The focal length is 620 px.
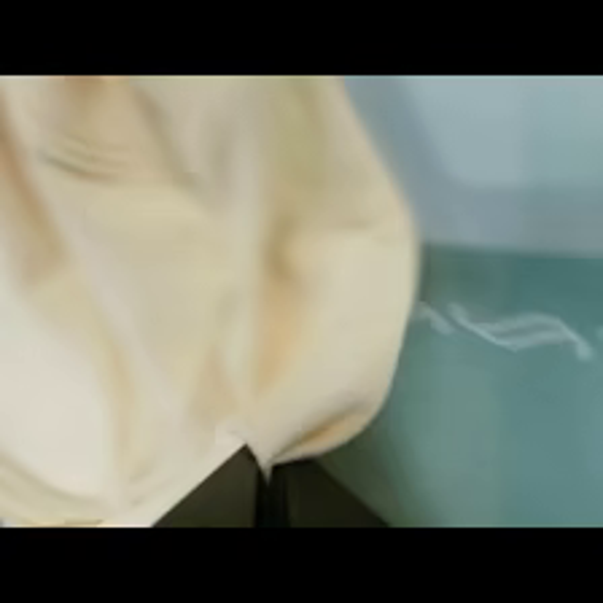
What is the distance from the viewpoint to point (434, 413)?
18.3cm

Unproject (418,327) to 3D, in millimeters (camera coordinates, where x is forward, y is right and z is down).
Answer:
(173, 44, -3)

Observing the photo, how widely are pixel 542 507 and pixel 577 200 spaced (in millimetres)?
92

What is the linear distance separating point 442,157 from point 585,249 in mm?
37

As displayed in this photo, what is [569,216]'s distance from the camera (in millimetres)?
134

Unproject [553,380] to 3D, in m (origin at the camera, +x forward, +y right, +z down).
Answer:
(0.159, 0.075, 0.012)

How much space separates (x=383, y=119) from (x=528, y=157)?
0.112 feet

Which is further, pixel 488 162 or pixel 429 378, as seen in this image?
pixel 429 378

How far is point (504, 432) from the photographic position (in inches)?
6.87

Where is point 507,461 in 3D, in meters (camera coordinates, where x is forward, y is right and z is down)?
(0.178, 0.071, 0.036)

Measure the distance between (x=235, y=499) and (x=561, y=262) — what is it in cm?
9.3

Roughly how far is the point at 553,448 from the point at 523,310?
0.138ft

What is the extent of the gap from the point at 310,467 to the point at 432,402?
4.2 centimetres

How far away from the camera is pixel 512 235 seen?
0.14 meters

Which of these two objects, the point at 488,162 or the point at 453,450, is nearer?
the point at 488,162

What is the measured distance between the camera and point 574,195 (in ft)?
0.43

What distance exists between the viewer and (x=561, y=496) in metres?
0.17

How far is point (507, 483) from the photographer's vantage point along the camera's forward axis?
181 millimetres

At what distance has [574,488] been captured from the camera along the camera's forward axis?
17.0 cm

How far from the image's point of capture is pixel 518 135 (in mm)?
129
